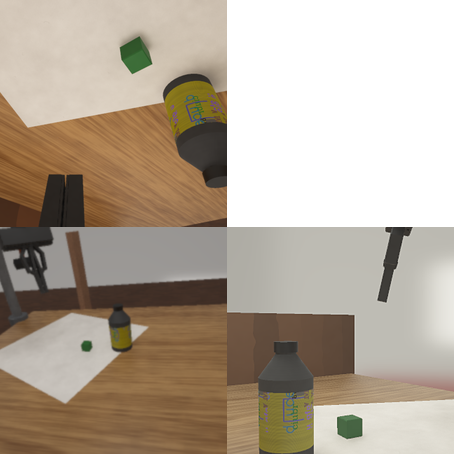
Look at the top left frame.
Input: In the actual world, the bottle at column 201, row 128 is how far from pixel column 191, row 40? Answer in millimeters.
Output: 108 millimeters.
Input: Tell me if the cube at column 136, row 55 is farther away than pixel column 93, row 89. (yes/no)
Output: No.
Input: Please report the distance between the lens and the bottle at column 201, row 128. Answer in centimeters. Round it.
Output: 30 centimeters.
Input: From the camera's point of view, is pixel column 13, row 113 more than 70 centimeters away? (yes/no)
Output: No.
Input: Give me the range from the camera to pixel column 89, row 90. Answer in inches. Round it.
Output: 14 inches.
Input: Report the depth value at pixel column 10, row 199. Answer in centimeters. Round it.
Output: 66 centimeters.
